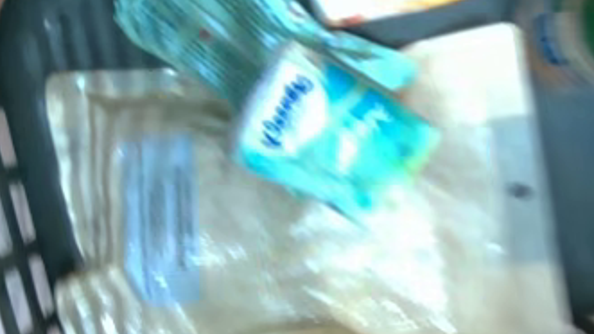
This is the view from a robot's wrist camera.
check: width of the white label located at column 162, row 272 < 14 millimeters?
nope
how far away is the white label located at column 162, row 272 from the camera in this shot
Measure in mm.
267 millimeters
How far apart, point to point, are the white label located at column 162, row 272 and the green packet located at column 210, row 13 (mm)?
119 millimeters
How big is the white label located at column 162, row 272 along its longest side (mm)?
77 millimeters
